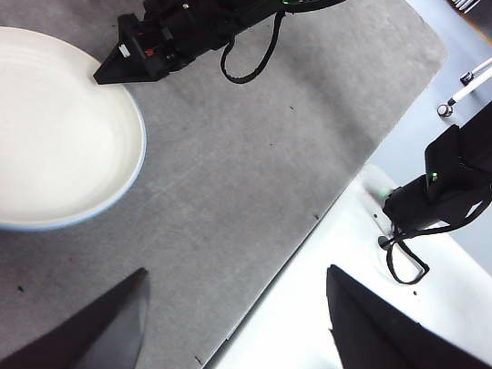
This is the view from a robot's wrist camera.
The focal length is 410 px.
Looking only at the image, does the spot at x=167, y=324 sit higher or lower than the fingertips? The spot at x=167, y=324 is lower in the image.
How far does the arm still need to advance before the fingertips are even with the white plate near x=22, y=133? 24.0 centimetres or so.
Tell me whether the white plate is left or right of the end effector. Left for the white plate.
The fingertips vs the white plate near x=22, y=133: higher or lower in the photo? The fingertips are lower in the photo.
